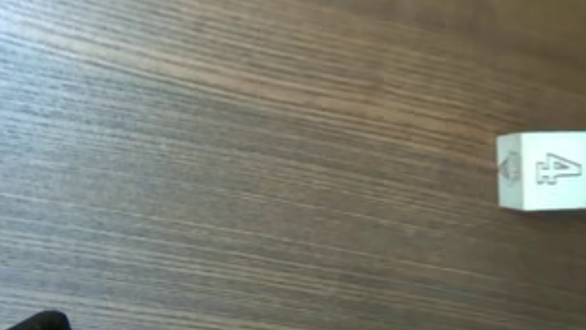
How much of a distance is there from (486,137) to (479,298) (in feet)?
0.222

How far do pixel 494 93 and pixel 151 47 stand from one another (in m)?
0.144

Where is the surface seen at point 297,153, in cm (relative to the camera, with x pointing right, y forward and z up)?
(0.3, 25.9, 0.5)

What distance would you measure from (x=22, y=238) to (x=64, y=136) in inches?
1.65

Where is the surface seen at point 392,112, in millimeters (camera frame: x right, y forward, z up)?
(42, 260, 22)

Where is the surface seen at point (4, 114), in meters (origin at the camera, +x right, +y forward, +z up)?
(-0.110, 0.259, 0.020)

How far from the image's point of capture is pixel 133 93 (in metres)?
0.259

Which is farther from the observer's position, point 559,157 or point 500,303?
point 500,303

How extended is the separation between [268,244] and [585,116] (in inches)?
5.79

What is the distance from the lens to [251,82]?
26.0 centimetres

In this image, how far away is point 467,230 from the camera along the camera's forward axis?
26.0 centimetres

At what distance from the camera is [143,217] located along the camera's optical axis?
0.259 metres

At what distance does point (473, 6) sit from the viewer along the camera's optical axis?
26.1 centimetres

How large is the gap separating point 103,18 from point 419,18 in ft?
0.423

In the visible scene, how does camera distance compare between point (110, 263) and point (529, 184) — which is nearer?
point (529, 184)

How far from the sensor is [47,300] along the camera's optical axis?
25.8 cm

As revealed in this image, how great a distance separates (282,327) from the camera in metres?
0.259

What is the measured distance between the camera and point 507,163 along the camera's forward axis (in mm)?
246

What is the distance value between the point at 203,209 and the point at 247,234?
0.80 inches

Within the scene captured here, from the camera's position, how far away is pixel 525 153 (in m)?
0.231
